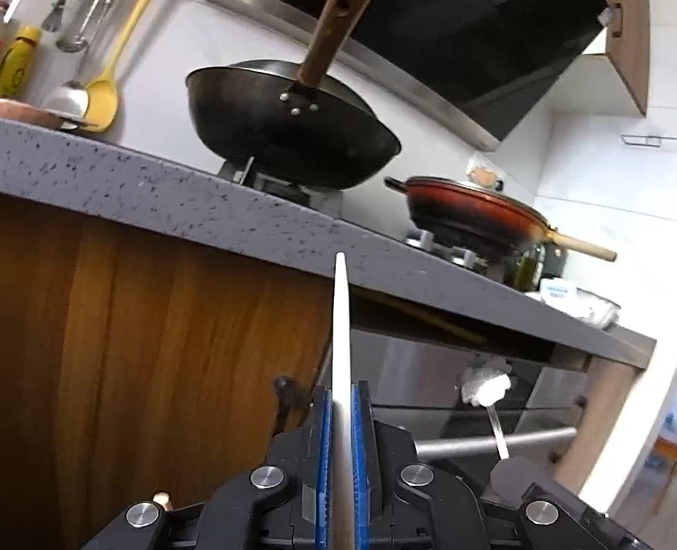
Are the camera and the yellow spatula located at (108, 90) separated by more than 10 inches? Yes
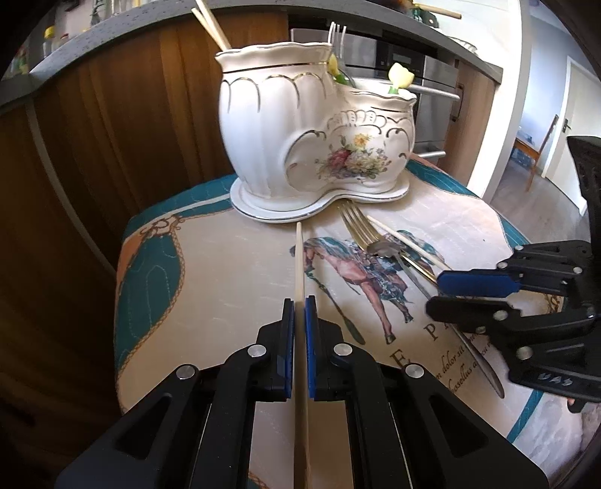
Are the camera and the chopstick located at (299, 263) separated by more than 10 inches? No
